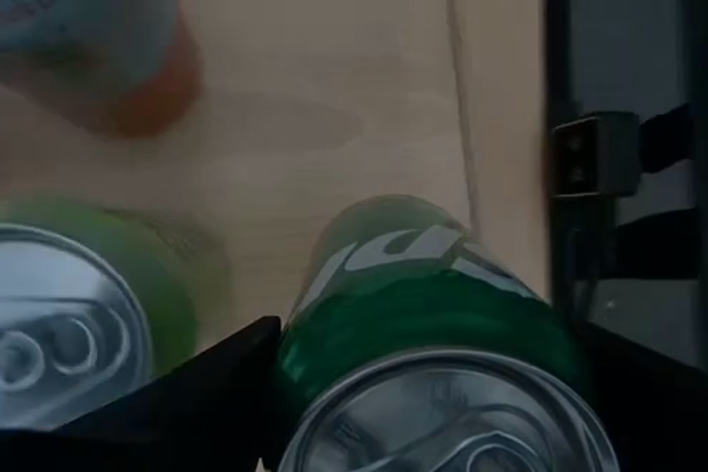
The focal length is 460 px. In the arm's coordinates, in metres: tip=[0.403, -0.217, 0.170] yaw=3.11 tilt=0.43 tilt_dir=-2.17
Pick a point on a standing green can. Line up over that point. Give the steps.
Standing green can: at (19, 336)
Spot straight below the gripper: (423, 342)
Gap right in the picture ≈ -0.085 m
Gap up in the picture ≈ 0.004 m
Picture right, in the arm's axes = (cos(yaw), sin(yaw)) = (cos(3.11), sin(3.11)) = (-1.000, 0.032)
Picture up, in the arm's axes = (-sin(yaw), cos(yaw)) = (-0.032, -1.000)
Move = gap right · picture right + gap up · picture up = -0.085 · (-1.000, 0.032) + 0.004 · (-0.032, -1.000) = (0.085, -0.007) m
Target = tip + move = (0.403, -0.217) + (0.085, -0.007) = (0.488, -0.224) m
Length of the move = √(0.085² + (-0.007)²) = 0.085 m
Lined up to begin with (within 0.02 m)? 0.085 ≥ 0.02, so no
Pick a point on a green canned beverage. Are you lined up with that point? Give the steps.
Green canned beverage: at (419, 299)
Spot straight below the gripper: (423, 342)
Gap right in the picture ≈ -0.010 m
Gap up in the picture ≈ 0.012 m
Picture right, in the arm's axes = (cos(yaw), sin(yaw)) = (cos(3.11), sin(3.11)) = (-1.000, 0.032)
Picture up, in the arm's axes = (-sin(yaw), cos(yaw)) = (-0.032, -1.000)
Move = gap right · picture right + gap up · picture up = -0.010 · (-1.000, 0.032) + 0.012 · (-0.032, -1.000) = (0.010, -0.012) m
Target = tip + move = (0.403, -0.217) + (0.010, -0.012) = (0.413, -0.229) m
Length of the move = √(0.010² + (-0.012)²) = 0.016 m
Lined up (within 0.02 m)? 0.016 < 0.02, so yes
